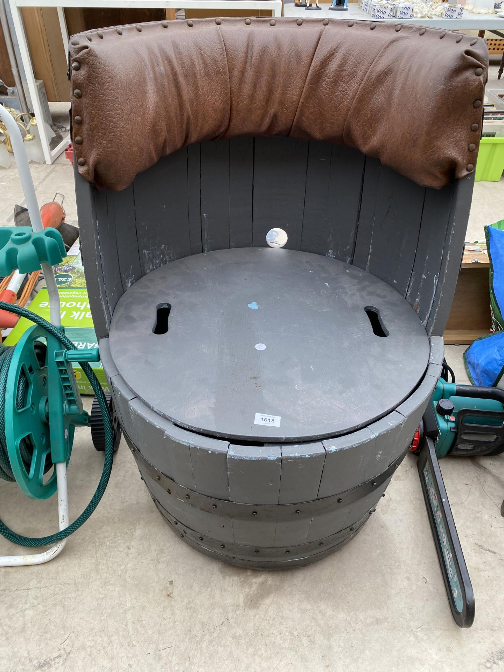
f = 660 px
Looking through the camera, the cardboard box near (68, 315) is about 144.2 cm away.
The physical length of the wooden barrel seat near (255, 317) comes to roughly 85.1 cm.
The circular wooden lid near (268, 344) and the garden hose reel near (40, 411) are 39.7 cm apart.
